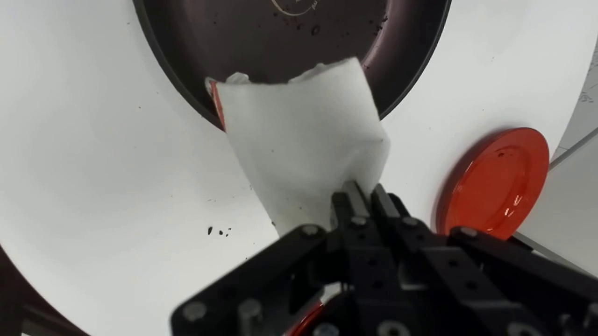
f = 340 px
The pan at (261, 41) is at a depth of 13.7 inches.
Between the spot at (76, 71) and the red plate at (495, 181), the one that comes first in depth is the spot at (76, 71).
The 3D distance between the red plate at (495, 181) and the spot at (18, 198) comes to 27.7 inches.
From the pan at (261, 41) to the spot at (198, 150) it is 5.2 inches.
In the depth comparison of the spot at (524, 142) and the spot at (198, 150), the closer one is the spot at (198, 150).
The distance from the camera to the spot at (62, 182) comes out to 12.9 inches.
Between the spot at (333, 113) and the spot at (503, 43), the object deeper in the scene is the spot at (503, 43).
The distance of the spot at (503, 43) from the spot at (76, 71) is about 21.6 inches.
